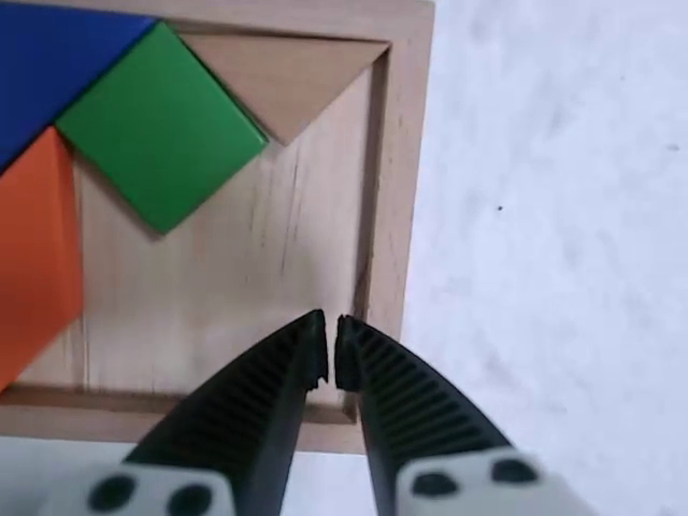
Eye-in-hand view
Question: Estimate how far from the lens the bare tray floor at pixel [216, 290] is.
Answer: Close to 134 millimeters.

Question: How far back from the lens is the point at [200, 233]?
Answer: 130 millimeters from the camera.

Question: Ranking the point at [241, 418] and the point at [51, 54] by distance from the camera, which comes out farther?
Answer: Looks like the point at [51, 54].

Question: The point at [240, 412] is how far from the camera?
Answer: Depth: 91 millimeters.

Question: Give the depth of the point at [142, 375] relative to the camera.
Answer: It's roughly 139 millimeters from the lens.

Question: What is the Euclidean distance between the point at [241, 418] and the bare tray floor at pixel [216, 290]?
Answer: Roughly 51 millimeters.

